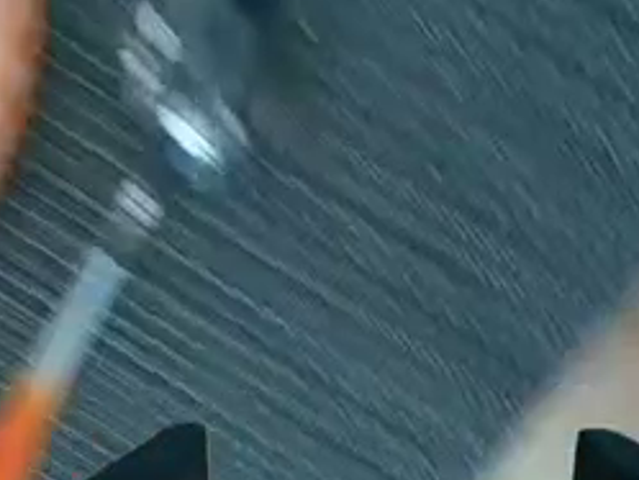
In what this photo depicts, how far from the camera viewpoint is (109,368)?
0.253 meters

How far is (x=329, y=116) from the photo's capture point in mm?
221

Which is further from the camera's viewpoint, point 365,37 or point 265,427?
point 265,427

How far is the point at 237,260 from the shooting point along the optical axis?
23.6cm

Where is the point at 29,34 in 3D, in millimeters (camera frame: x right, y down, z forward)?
(-73, -51, 213)

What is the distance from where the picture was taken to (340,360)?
0.239 metres

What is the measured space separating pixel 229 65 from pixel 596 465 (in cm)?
15.6

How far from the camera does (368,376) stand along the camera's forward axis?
239mm

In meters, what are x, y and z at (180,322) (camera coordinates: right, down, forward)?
(-0.041, 0.024, 0.245)

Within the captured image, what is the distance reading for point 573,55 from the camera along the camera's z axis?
0.208 metres

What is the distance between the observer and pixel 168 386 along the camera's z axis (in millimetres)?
251

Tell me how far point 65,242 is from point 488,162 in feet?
0.401

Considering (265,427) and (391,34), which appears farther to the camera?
(265,427)

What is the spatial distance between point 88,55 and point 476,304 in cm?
12.4

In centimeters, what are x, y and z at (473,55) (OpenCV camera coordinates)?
(3.8, -4.5, 21.2)

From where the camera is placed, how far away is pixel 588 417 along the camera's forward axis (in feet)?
0.761

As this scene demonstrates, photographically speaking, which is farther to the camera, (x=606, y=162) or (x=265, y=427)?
(x=265, y=427)

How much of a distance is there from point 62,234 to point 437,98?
11.3 centimetres

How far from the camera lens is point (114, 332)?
0.817 ft

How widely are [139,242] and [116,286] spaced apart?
0.016 m

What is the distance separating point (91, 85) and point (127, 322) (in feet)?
0.224
